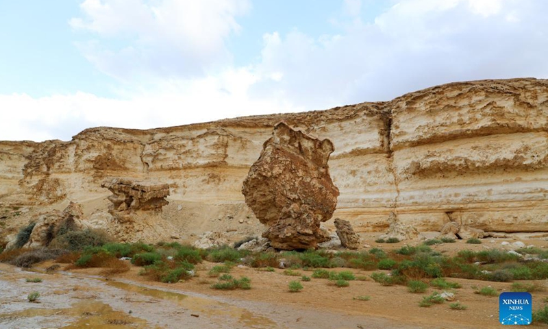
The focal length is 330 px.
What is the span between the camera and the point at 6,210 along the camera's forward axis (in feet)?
95.1

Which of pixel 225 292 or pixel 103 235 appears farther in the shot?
pixel 103 235

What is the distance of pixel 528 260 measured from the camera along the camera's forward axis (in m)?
8.33

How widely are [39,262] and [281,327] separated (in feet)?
32.9

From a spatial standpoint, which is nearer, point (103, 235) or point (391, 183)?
point (103, 235)

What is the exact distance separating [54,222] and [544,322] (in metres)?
15.7

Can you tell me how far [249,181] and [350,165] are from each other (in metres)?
12.2

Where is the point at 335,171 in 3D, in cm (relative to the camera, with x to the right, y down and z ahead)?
(447, 52, 2375)

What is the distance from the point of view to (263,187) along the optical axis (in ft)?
41.3

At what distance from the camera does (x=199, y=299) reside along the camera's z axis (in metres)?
5.59

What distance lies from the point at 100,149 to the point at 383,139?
2511cm

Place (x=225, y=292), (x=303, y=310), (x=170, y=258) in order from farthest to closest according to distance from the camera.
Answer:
(x=170, y=258)
(x=225, y=292)
(x=303, y=310)

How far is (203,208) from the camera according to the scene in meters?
25.7

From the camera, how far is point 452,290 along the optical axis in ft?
19.4

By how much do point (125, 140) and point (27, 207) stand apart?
10.2 m

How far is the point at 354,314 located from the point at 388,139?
764 inches

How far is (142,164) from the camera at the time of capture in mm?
31812

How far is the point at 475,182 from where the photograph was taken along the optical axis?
17734 mm

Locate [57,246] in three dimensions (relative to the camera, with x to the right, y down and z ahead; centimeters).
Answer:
(-809, 306, 1232)

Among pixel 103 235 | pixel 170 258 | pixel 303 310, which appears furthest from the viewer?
pixel 103 235

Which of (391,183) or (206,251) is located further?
(391,183)

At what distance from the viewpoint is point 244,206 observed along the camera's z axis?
80.7ft

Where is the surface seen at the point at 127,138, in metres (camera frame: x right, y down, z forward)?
(-14.60, -2.62, 32.72)
